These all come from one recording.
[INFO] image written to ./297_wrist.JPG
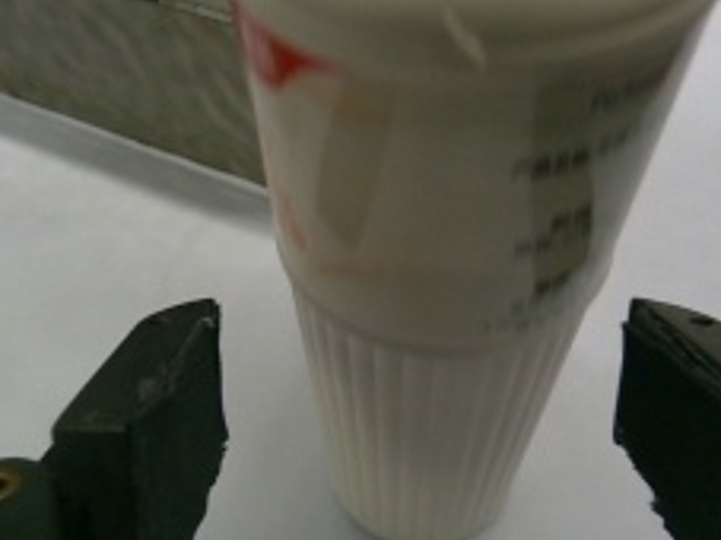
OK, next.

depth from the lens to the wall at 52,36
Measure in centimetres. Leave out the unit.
26.3
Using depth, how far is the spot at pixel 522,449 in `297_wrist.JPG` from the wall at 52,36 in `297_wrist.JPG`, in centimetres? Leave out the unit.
22.5
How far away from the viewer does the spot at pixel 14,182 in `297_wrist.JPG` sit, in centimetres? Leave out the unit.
28.6
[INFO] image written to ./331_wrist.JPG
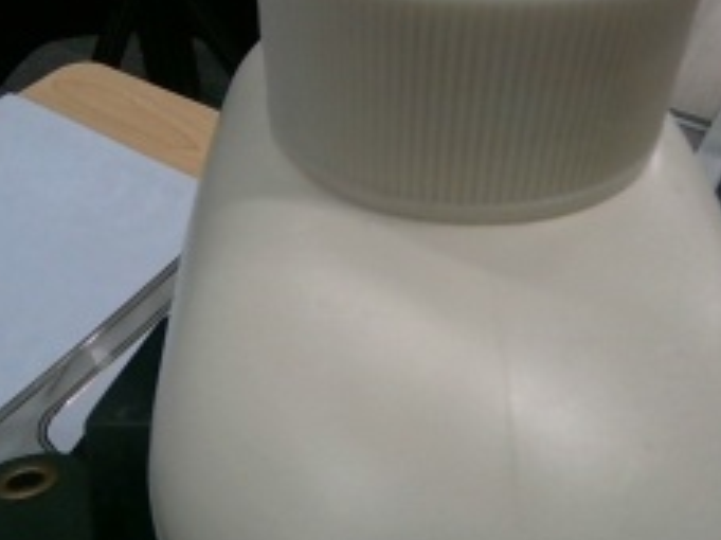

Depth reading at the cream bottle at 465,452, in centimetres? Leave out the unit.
5.9
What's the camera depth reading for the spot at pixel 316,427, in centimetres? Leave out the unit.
6.2
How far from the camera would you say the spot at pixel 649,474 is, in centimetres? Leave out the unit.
6.0
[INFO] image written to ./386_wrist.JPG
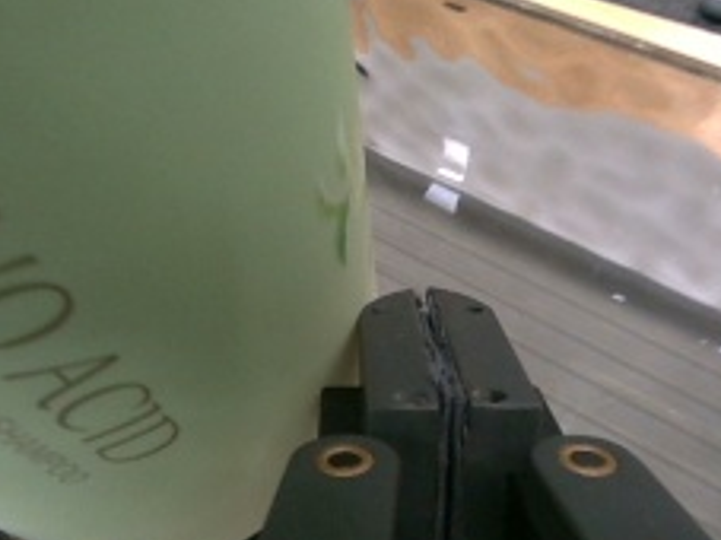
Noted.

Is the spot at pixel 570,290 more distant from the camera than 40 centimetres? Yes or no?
no
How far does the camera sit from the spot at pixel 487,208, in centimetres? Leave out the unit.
22.2
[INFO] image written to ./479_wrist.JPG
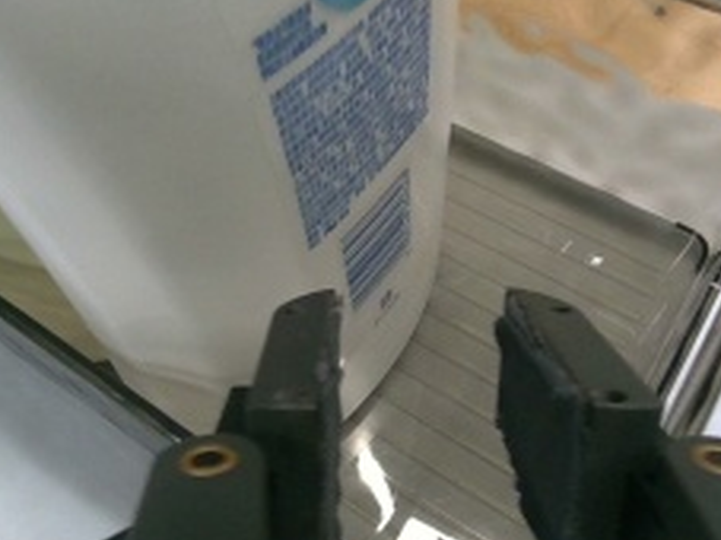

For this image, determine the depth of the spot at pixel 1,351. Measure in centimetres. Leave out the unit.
21.0
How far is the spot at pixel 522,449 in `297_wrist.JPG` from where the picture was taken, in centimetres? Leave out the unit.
16.2
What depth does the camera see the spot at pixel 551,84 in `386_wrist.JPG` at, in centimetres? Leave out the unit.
17.4
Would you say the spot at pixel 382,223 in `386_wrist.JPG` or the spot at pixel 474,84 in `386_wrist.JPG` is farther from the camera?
spot at pixel 382,223 in `386_wrist.JPG`
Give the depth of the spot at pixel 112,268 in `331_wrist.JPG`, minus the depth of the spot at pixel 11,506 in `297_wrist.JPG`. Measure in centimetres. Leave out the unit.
28.6
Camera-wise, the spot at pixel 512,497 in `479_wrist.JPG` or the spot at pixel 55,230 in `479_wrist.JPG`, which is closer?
spot at pixel 55,230 in `479_wrist.JPG`
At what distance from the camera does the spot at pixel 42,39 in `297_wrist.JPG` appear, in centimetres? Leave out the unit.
26.7
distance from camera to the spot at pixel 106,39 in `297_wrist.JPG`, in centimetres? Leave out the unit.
24.7
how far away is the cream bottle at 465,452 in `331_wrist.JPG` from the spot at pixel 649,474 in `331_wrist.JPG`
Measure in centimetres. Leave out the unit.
1.7
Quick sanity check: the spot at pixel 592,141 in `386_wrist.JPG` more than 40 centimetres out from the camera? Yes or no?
no
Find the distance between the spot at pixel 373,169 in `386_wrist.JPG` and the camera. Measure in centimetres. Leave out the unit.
23.4
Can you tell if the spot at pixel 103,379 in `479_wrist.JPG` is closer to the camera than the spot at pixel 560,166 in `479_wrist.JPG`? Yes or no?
yes
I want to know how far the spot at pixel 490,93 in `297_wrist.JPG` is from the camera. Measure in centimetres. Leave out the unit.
8.0
